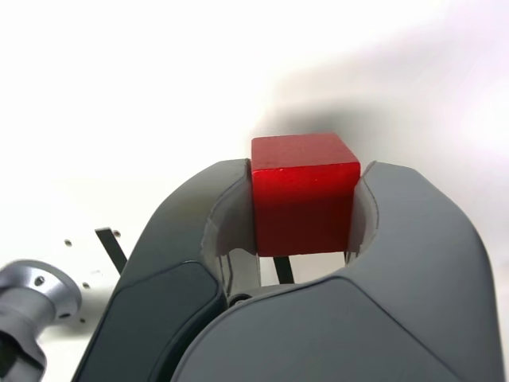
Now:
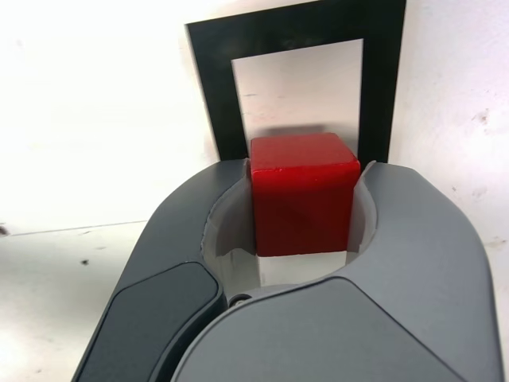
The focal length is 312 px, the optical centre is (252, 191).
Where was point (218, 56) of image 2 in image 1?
hidden
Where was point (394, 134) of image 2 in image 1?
hidden
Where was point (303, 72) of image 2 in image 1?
hidden
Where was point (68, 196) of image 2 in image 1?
hidden
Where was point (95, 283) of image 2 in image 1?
hidden
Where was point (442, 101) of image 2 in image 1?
hidden
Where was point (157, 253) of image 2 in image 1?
on the gripper
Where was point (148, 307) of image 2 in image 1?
on the gripper
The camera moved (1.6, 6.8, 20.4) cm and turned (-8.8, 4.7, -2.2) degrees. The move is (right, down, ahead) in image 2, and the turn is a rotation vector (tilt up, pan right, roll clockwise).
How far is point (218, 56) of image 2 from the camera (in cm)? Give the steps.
Same point in image 1: hidden, so can't triangulate
Depth by eye ≈ 14.7 cm
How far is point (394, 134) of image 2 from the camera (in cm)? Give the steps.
Same point in image 1: hidden, so can't triangulate
Depth by eye ≈ 17.1 cm
